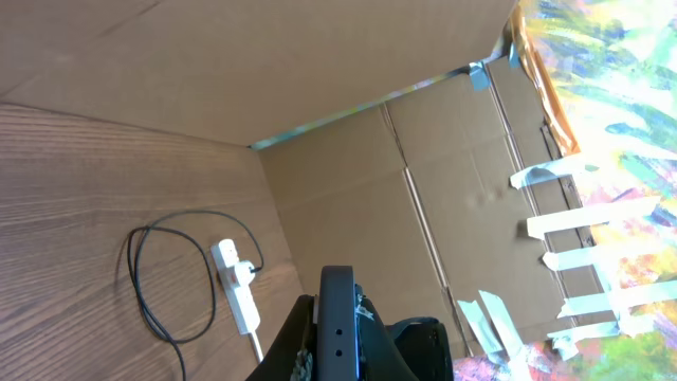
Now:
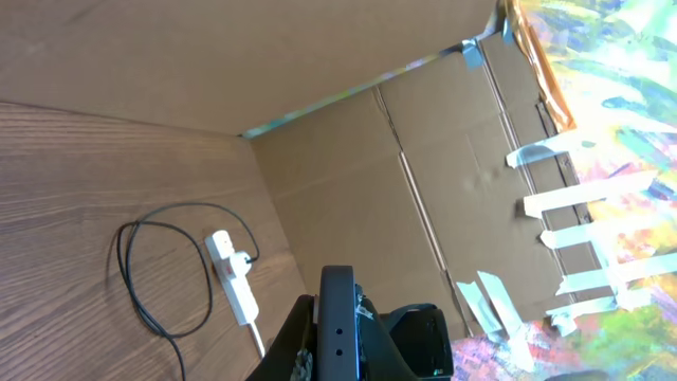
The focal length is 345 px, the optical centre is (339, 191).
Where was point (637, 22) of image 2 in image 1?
[640, 52]
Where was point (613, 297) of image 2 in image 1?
[615, 323]
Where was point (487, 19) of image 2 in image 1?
[494, 43]
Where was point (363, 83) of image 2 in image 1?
[371, 100]
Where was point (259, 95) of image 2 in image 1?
[270, 109]
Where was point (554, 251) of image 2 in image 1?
[556, 273]
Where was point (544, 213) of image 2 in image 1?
[546, 234]
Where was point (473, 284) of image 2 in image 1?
[474, 303]
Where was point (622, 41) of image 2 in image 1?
[626, 69]
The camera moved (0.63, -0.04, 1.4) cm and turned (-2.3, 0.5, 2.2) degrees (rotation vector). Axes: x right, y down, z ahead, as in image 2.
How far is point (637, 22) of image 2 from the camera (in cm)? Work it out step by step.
In image 1: (640, 52)
Lens distortion: small
Corrected for the turn = (640, 52) rotated by (2.3, -0.5, -2.2) degrees = (634, 25)
Parallax in x = 634 − 637 = -3 px, too small to triangulate
Depth by eye ≈ 88.4 cm
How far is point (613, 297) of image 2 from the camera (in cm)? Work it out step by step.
In image 1: (615, 323)
Lens distortion: small
Corrected for the turn = (615, 323) rotated by (2.3, -0.5, -2.2) degrees = (611, 296)
Parallax in x = 611 − 613 = -2 px, too small to triangulate
Depth by eye ≈ 94.8 cm
